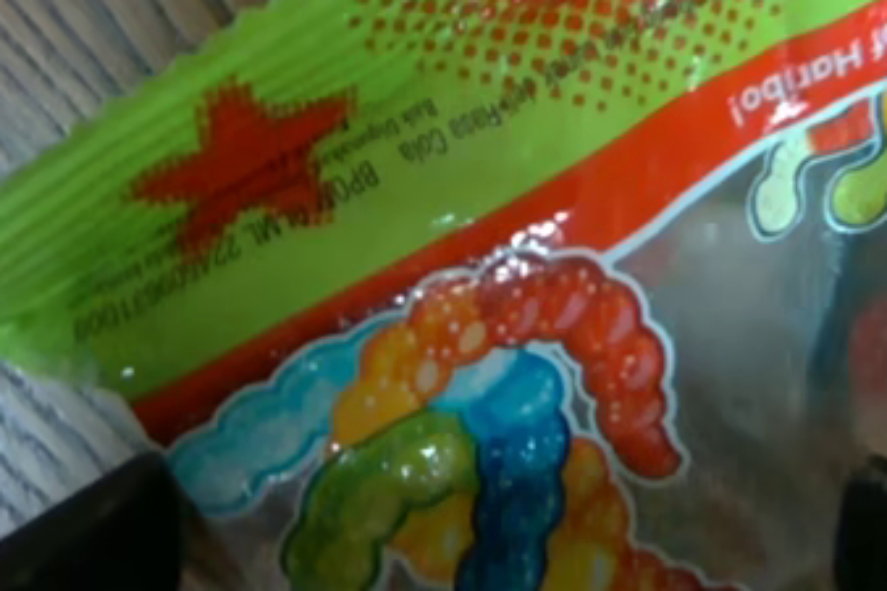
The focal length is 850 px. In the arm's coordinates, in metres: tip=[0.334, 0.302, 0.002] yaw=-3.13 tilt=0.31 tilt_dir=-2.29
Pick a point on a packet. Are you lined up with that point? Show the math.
Packet: pixel (783, 153)
Going straight down, the gripper lands at: (502, 500)
Error right in the picture ≈ 0.030 m
Error up in the picture ≈ 0.039 m
Picture right, in the arm's axes = (cos(yaw), sin(yaw)) = (cos(-3.13), sin(-3.13)) = (-1.000, -0.012)
Picture up, in the arm's axes = (-sin(yaw), cos(yaw)) = (0.012, -1.000)
Move = error right × picture right + error up × picture up = 0.030 × (-1.000, -0.012) + 0.039 × (0.012, -1.000) = (-0.030, -0.039) m
New position = tip + move = (0.334, 0.302) + (-0.030, -0.039) = (0.304, 0.263) m
Distance to move = √((-0.030)² + (-0.039)²) = 0.049 m
Lined up (within 0.02 m)? 0.049 ≥ 0.02, so no
